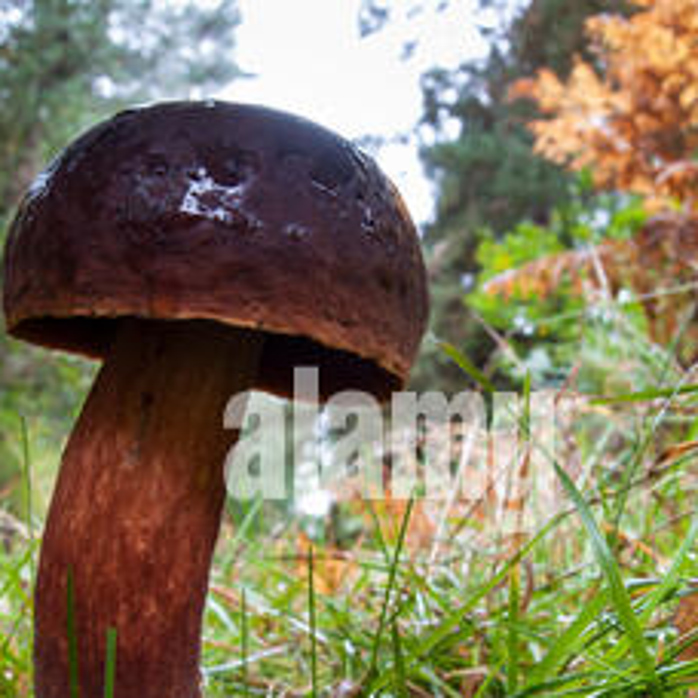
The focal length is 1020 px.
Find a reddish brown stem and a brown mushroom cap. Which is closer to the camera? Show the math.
Reddish brown stem: at (139, 567), depth ~ 24.2 cm
Brown mushroom cap: at (221, 243), depth ~ 21.3 cm
Depths: 21.3 < 24.2
Closer to the camera: brown mushroom cap
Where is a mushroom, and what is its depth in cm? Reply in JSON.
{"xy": [154, 433], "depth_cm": 24.8}
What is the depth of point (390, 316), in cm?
23.1
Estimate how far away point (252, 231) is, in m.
0.213
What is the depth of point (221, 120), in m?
0.222
